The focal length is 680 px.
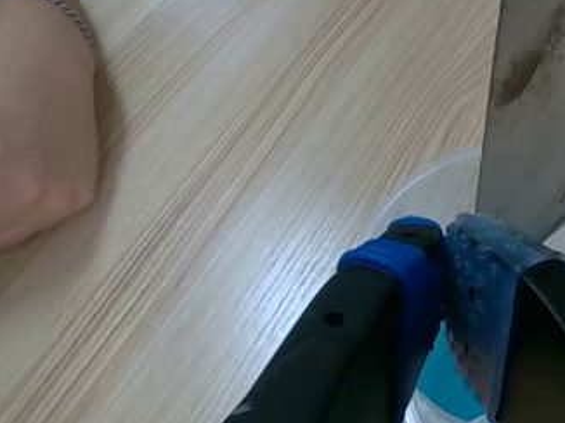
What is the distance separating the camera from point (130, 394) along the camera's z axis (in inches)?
11.60

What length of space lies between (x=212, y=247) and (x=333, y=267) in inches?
2.49

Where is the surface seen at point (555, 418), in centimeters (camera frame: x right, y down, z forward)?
(3.5, 2.7, 8.3)

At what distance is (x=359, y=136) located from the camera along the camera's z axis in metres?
0.354

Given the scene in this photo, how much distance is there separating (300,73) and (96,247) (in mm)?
148

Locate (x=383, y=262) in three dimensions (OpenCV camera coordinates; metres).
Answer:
(0.015, 0.008, 0.103)

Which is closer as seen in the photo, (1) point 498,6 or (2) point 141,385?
(2) point 141,385

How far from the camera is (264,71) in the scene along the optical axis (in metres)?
0.410

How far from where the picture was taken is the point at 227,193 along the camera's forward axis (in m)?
0.354

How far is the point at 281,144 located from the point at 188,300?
0.324 ft

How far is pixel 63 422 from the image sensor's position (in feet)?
0.972

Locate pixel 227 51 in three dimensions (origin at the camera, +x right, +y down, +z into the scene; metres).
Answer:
(-0.033, -0.100, 0.434)

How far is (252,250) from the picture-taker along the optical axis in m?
0.325

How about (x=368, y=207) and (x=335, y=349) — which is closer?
(x=335, y=349)

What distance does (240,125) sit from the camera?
1.264 ft

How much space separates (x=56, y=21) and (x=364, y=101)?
179mm

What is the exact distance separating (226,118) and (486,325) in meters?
0.307

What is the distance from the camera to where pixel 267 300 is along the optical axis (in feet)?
0.998

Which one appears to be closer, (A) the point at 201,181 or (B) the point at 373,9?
(A) the point at 201,181

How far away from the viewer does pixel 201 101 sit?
40.9cm

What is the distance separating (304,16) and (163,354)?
23.7cm

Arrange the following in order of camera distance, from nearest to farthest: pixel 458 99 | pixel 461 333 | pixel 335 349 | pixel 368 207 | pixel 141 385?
pixel 335 349 → pixel 461 333 → pixel 141 385 → pixel 368 207 → pixel 458 99

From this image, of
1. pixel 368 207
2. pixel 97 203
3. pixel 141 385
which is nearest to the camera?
pixel 141 385
